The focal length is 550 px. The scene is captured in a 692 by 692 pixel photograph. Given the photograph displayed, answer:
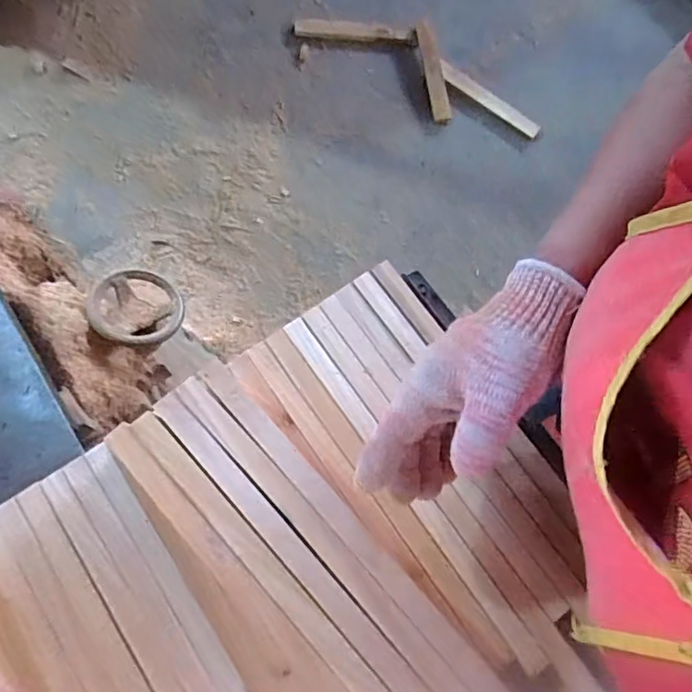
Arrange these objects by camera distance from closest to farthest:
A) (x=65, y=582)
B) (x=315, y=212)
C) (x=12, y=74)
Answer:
(x=65, y=582) < (x=315, y=212) < (x=12, y=74)

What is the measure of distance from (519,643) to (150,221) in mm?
1516

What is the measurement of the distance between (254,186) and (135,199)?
35.6cm

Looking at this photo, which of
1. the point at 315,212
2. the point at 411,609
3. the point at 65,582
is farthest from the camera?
the point at 315,212

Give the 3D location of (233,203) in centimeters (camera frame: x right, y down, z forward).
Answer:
(-34.2, -43.5, 168.0)

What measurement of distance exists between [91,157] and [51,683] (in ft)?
5.520

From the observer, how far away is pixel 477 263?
165.3 cm

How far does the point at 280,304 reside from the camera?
154.5 centimetres

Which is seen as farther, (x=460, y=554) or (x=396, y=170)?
(x=396, y=170)

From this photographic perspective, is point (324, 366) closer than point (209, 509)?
No

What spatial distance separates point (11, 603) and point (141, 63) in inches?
76.01

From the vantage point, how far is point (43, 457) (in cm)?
49.3

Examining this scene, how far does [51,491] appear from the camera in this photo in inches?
17.03

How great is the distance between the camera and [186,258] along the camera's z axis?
62.63 inches

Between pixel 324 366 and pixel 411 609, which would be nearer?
pixel 411 609

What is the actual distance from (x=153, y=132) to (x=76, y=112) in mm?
275

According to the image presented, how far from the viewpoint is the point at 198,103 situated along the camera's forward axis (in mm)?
1797

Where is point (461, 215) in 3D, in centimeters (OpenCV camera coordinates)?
(36.1, -40.7, 171.6)

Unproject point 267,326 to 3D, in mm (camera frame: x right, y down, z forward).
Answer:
(-218, -55, 1519)

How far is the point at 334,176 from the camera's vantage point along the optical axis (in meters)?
1.704

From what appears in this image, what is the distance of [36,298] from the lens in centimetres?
60.5

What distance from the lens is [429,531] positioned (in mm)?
441

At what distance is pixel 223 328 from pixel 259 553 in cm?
116.1
